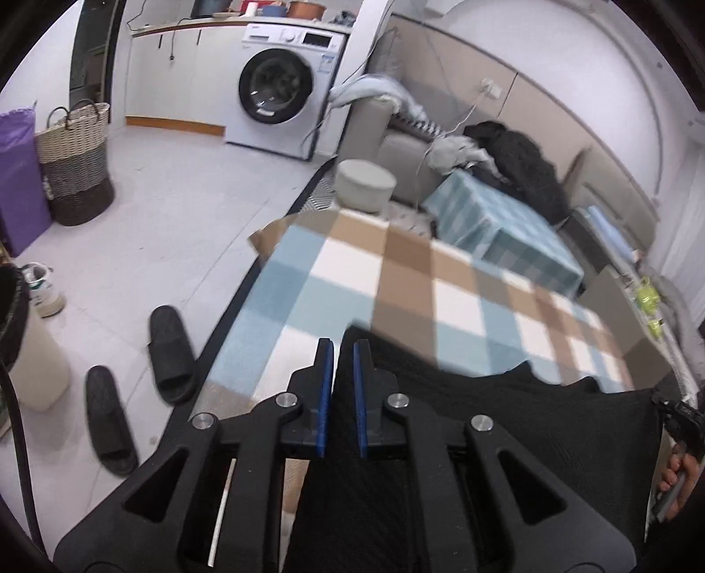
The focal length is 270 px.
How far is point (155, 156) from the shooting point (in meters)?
1.321

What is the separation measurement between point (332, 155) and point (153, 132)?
1.562m

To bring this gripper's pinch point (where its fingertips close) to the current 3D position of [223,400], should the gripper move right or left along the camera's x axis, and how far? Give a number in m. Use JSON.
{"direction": "left", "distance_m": 0.077}

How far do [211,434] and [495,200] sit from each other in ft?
4.384

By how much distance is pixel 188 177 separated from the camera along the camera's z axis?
123.4 cm

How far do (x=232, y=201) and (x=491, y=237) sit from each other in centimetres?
113.7

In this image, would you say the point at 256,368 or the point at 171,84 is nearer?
the point at 256,368

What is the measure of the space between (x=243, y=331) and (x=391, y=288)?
0.489 ft

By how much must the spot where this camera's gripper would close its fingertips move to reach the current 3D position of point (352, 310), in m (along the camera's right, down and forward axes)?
(0.008, -0.006, 0.105)

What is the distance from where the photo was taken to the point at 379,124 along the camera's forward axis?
1.285m

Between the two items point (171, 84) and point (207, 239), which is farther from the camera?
point (171, 84)

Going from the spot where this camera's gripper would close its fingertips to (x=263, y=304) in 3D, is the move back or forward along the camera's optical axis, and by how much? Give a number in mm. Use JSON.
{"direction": "forward", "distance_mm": 83}

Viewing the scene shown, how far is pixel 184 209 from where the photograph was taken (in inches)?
41.38

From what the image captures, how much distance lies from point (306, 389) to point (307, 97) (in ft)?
5.570

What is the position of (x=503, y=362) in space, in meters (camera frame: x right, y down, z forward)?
(0.167, 0.089, 0.237)

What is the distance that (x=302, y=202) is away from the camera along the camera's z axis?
1.345 m

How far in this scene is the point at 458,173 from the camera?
123.0 centimetres

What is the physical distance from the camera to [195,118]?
1.603 metres

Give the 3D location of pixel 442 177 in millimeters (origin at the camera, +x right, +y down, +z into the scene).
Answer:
(554, -562, 1378)

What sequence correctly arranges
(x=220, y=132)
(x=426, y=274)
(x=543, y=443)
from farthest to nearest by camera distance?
(x=220, y=132)
(x=426, y=274)
(x=543, y=443)

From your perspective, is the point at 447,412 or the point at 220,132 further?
the point at 220,132

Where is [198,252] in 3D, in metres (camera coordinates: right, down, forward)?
(-0.540, -0.094, 0.907)

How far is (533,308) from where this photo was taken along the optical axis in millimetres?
330

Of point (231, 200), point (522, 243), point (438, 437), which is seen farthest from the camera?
point (231, 200)

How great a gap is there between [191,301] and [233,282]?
0.162 m

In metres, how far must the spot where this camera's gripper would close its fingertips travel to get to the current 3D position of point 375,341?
0.087

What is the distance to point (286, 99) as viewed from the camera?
4.680ft
